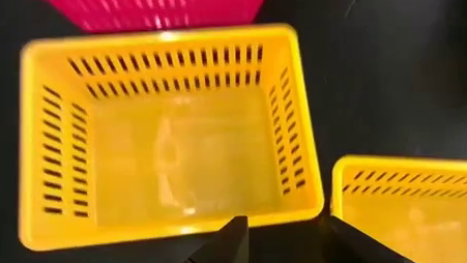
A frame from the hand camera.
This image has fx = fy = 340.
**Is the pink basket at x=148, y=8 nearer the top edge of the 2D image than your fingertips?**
Yes.

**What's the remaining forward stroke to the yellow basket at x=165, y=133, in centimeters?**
13.6 cm forward.

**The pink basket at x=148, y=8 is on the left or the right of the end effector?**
Left.

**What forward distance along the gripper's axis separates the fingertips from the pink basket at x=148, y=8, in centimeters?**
The pink basket at x=148, y=8 is 15.0 cm ahead.

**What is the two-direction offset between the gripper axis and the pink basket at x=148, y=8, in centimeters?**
Shift 8.6 cm left and 8.4 cm up.

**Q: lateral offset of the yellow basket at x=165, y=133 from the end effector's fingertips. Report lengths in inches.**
Roughly 3.1 in left.

